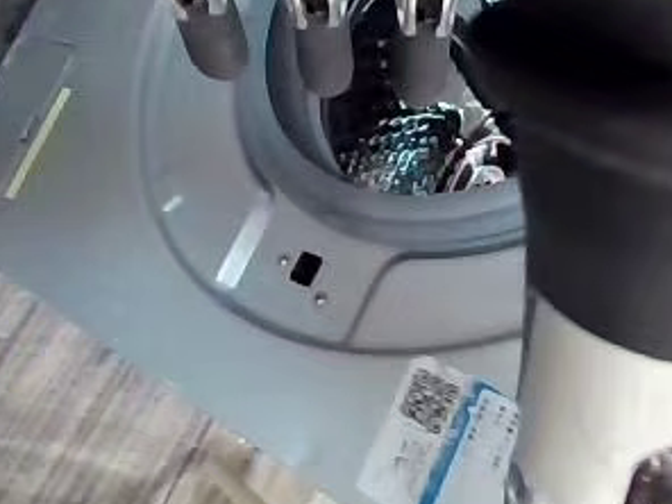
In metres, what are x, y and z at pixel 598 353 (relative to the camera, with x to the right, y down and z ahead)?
(0.030, 0.011, 0.076)

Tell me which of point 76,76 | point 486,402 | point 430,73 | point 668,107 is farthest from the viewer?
point 76,76

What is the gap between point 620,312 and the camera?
7.0cm

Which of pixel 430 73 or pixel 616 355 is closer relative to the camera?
pixel 616 355

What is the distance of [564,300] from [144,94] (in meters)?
0.43

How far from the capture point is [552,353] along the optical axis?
0.272 ft

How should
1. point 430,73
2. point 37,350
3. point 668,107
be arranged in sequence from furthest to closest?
point 37,350, point 430,73, point 668,107

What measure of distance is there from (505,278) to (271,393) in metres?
0.12

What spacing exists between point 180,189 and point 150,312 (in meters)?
0.07

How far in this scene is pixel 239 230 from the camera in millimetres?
369

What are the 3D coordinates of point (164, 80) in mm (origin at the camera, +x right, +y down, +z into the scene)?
(-112, -113, 454)

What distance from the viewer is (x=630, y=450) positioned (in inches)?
3.37

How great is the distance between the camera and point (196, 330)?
0.36 m

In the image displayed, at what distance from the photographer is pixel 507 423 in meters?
0.25

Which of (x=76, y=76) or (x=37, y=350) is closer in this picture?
(x=76, y=76)

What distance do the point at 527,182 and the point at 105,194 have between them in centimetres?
41.2

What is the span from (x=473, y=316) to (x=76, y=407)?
1.989 feet

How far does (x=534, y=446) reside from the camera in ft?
0.32

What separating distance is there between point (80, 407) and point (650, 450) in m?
0.76

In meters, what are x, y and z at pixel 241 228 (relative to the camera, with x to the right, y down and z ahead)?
(-0.050, -0.014, 0.370)

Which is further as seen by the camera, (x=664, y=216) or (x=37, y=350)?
(x=37, y=350)

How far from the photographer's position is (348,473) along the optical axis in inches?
11.14

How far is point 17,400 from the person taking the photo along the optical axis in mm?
716
